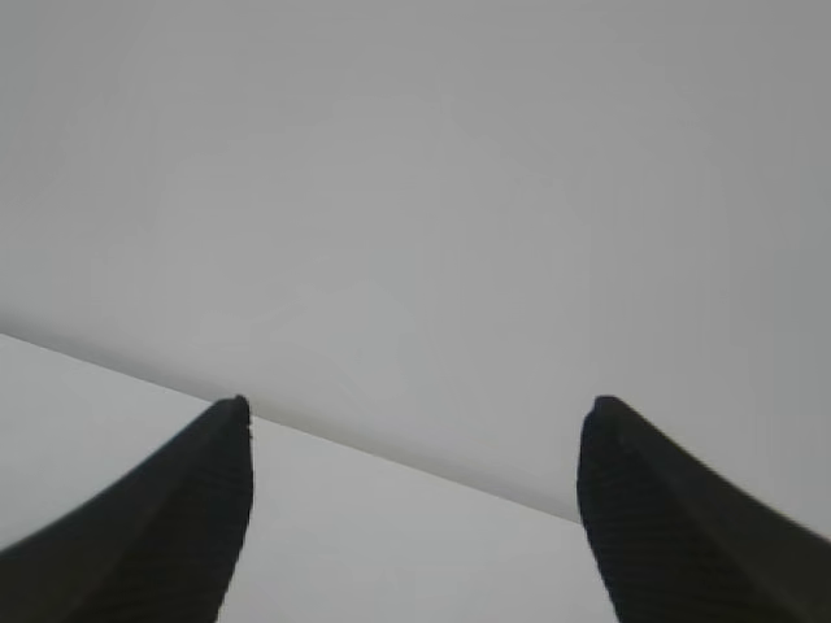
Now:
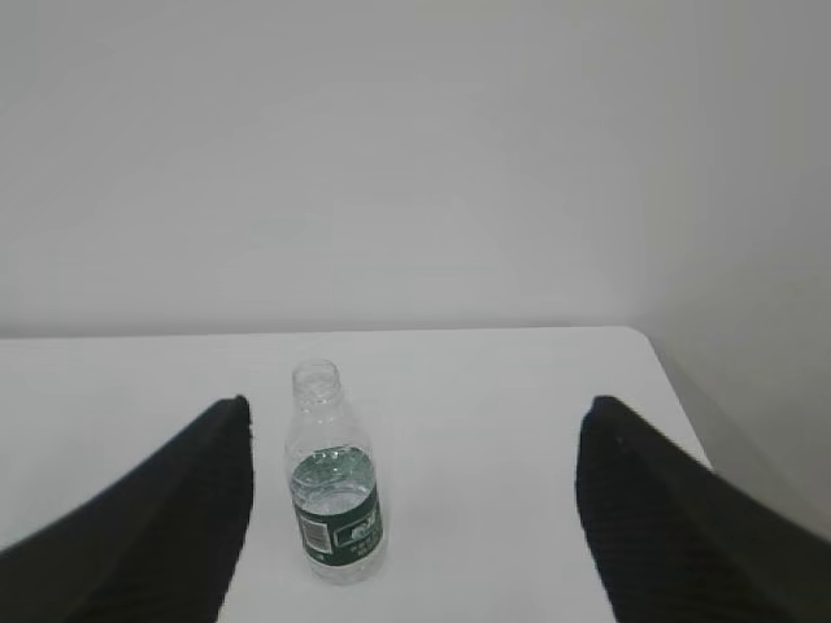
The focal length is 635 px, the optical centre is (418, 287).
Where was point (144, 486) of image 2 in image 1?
on the gripper
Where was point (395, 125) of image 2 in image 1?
[679, 250]
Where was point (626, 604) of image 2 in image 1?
on the gripper
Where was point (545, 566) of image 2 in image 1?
out of view
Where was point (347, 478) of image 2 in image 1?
out of view
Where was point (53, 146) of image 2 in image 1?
[252, 190]
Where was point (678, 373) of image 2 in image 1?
out of view
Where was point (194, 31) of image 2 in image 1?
[447, 84]
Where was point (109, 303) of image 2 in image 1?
[256, 380]
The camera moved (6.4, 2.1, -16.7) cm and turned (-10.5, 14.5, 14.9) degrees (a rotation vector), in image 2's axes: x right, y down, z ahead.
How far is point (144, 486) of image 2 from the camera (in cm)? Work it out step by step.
Match in image 1: it moves with the camera, so can't triangulate
Depth by eye: about 8.6 cm
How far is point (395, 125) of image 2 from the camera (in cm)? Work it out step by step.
Match in image 1: (679, 250)
Lens distortion: small
With the camera's turn undone = (679, 250) rotated by (10.5, -14.5, -14.9) degrees = (480, 93)
Shift in x = 480 - 395 = 85 px
Pixels from centre = 480 - 418 = 62 px
Depth = (focal length * move right - pixels from centre * move ahead) / shift = (635 * 6.4 - 62 * (-16.7)) / 85 = (4064 - (-1035.4)) / 85 = 5099.4 / 85 = 60.0 cm
